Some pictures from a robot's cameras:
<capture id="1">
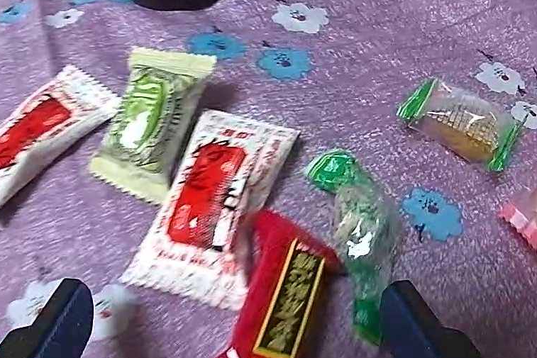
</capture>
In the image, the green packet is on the left.
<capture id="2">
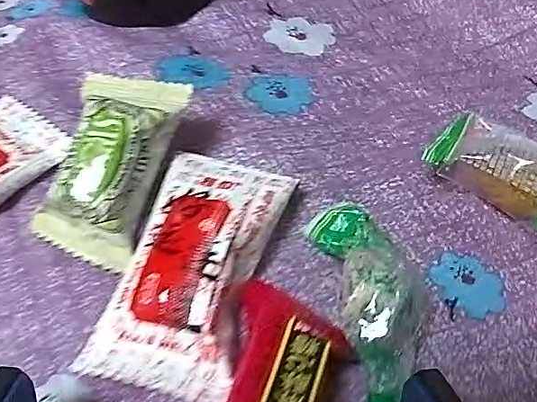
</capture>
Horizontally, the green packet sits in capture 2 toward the left.
